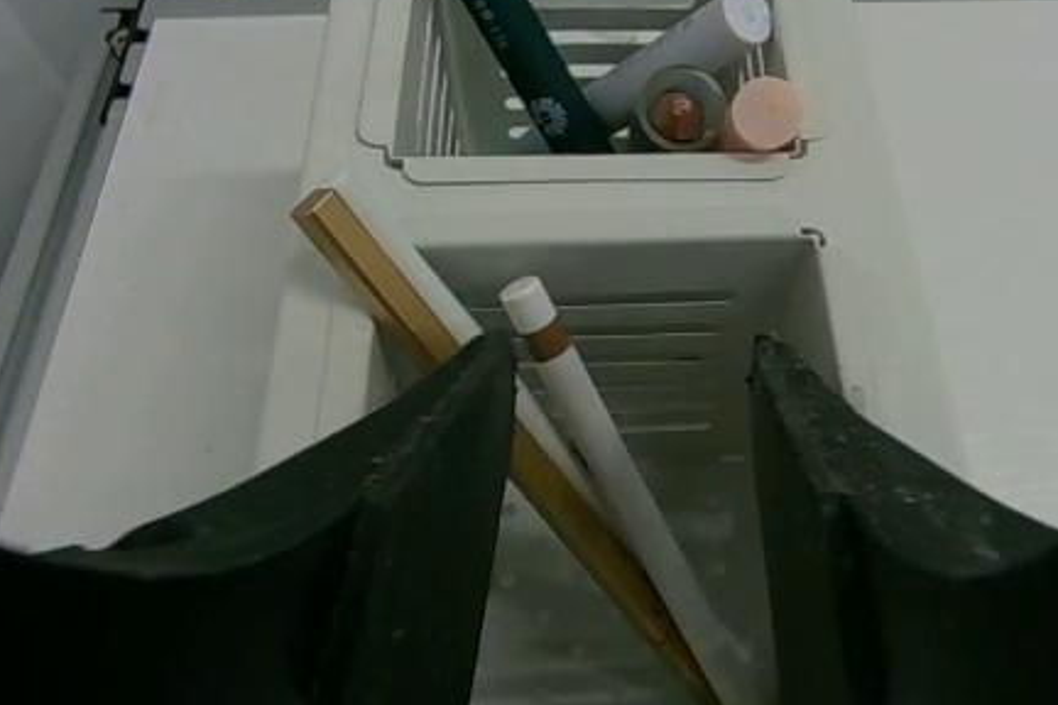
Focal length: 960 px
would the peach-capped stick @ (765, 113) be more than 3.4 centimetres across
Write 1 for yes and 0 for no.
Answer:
0
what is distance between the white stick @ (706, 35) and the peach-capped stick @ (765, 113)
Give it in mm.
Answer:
34 millimetres
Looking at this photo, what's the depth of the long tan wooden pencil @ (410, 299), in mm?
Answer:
151 millimetres
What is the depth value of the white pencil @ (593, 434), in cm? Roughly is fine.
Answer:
17 centimetres
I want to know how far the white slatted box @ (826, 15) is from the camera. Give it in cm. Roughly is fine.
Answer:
20 centimetres
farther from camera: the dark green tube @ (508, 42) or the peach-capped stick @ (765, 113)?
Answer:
The dark green tube
